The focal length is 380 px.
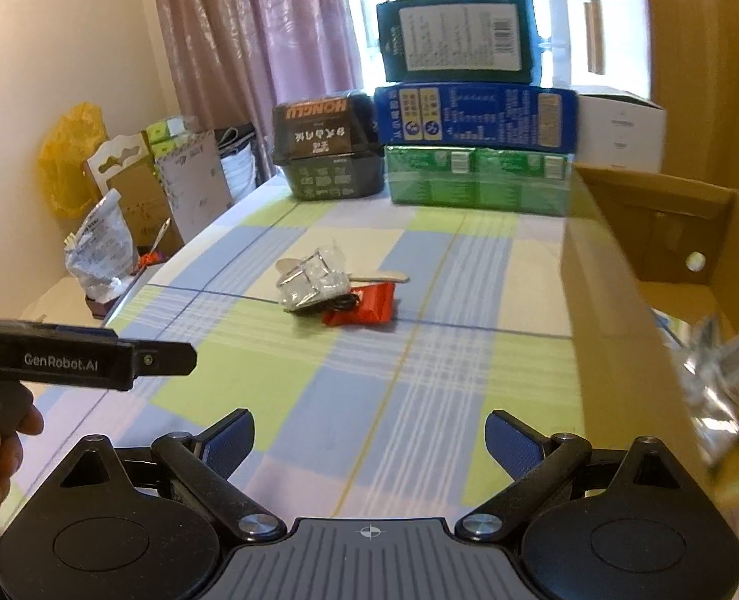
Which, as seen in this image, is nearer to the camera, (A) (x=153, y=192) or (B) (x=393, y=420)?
(B) (x=393, y=420)

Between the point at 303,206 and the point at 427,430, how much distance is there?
472 millimetres

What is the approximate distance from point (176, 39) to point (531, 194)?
1927 millimetres

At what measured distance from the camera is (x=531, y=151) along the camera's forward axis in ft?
1.51

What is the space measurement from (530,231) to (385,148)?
237 mm

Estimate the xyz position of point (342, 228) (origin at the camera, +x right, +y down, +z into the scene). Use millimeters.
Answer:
(-38, -102, 542)

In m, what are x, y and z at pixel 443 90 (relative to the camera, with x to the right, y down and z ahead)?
(0.098, -0.281, 0.451)

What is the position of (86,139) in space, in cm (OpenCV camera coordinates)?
(-113.0, -66.7, 112.9)

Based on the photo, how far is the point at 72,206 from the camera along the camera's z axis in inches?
46.78

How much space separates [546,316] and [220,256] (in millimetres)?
440

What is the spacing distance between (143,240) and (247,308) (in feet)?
3.34

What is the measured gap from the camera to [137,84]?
1506 mm

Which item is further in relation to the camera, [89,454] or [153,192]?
[153,192]

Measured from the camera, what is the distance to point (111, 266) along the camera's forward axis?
3.368 feet

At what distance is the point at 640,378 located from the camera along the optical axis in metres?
0.15

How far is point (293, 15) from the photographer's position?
1.25m

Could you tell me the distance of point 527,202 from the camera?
49.7 centimetres

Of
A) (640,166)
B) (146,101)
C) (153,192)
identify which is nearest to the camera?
(640,166)

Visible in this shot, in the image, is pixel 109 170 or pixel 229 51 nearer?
pixel 109 170

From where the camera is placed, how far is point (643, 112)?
0.37 m

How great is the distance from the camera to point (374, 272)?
43.7 centimetres

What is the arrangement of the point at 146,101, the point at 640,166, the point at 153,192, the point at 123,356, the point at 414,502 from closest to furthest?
the point at 123,356, the point at 414,502, the point at 640,166, the point at 153,192, the point at 146,101

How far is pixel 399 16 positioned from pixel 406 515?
545 millimetres
